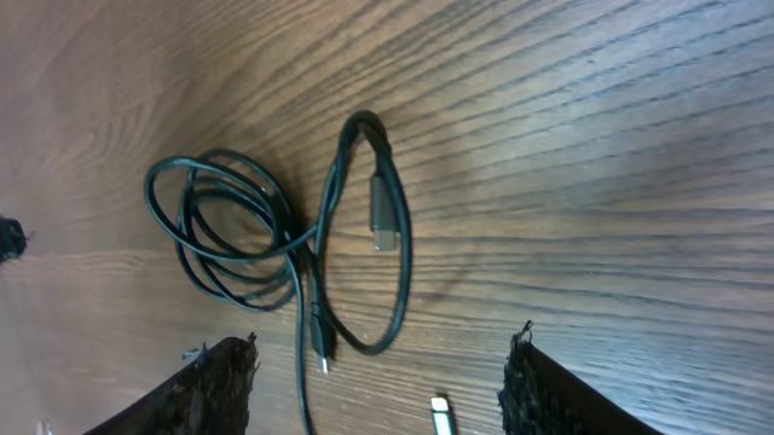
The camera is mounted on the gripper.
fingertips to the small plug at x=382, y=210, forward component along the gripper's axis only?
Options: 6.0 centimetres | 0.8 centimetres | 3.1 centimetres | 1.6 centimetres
6.0 centimetres
